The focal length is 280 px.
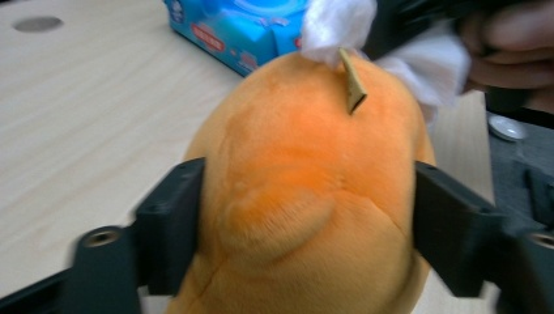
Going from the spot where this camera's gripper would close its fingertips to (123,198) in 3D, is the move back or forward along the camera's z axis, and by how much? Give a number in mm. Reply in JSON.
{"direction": "forward", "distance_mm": 72}

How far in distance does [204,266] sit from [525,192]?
141.7 centimetres

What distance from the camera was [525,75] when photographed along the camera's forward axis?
0.15 metres

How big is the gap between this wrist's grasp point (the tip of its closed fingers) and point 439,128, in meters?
0.22

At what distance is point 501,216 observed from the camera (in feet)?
0.21

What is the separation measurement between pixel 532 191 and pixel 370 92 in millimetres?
1389

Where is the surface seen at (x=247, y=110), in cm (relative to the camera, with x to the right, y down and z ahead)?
(-0.9, -1.4, 8.6)

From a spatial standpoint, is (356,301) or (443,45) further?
(443,45)

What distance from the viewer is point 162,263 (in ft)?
0.21

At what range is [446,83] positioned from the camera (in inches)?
4.52

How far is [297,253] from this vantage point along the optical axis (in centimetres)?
6.9

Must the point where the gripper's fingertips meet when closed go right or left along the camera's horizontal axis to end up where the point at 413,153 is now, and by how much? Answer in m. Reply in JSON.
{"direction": "right", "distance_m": 0.032}

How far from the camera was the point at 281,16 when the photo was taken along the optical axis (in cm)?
27.6

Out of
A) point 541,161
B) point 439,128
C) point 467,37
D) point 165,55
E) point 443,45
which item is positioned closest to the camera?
point 443,45

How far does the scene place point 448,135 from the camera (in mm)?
266

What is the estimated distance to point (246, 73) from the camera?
28.7 centimetres

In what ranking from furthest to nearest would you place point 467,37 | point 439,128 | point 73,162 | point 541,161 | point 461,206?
point 541,161
point 439,128
point 73,162
point 467,37
point 461,206

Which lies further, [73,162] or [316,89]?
[73,162]

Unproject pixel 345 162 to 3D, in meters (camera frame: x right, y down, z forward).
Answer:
(0.019, 0.002, 0.076)

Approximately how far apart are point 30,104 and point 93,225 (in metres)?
0.15

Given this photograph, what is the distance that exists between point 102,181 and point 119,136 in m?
0.04

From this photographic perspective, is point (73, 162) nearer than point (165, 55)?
Yes

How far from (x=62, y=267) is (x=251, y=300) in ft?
0.45

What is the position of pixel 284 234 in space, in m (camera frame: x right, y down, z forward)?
(0.002, 0.019, 0.067)

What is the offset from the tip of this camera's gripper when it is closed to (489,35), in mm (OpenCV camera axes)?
(82, -59, 9)

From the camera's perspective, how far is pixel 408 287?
3.24 inches

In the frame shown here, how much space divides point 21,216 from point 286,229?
0.19 m
